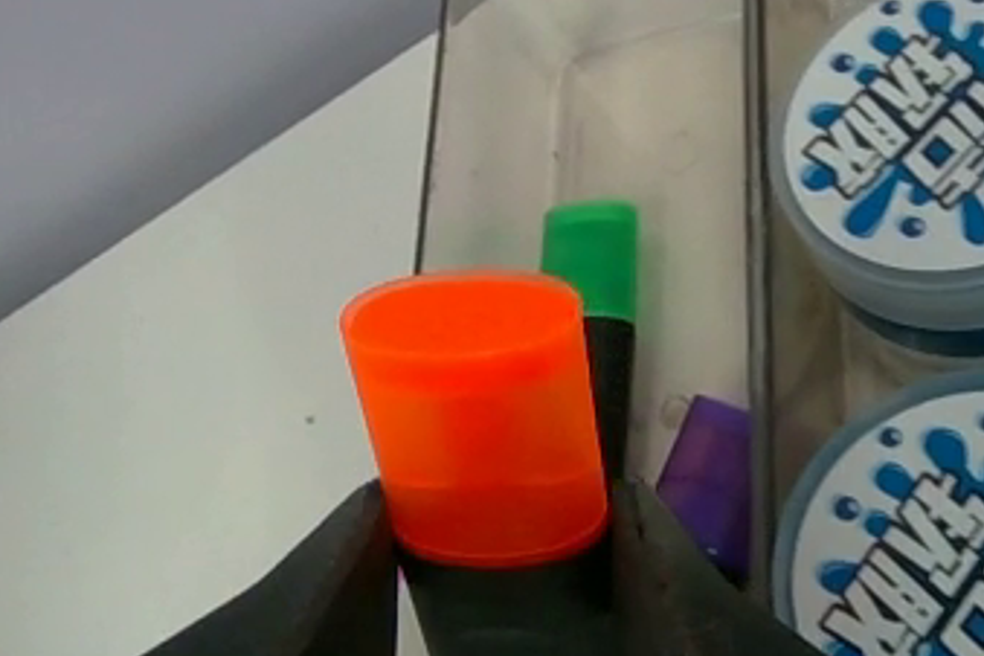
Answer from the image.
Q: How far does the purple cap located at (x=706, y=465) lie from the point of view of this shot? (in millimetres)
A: 250
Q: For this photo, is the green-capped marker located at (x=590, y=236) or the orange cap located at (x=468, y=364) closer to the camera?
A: orange cap
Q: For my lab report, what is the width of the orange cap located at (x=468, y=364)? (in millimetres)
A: 24
